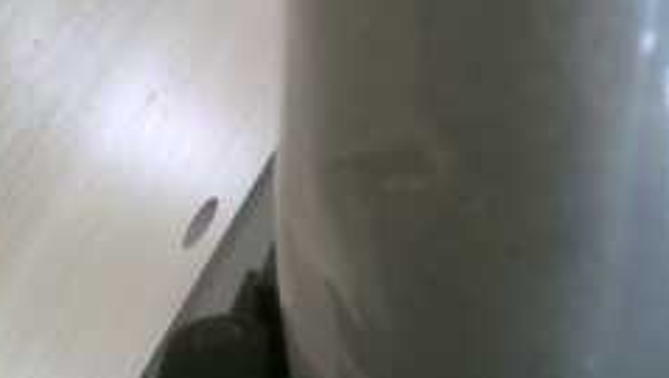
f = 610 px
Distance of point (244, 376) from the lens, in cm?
Around 7.1cm.
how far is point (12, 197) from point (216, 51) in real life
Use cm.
Straight line: 16.5cm.
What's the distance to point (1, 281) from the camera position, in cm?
29.6cm or so.
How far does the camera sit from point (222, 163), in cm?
I'd estimate 51.5cm.
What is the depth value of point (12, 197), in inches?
Approximately 10.7in.
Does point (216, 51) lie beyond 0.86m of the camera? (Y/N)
N.
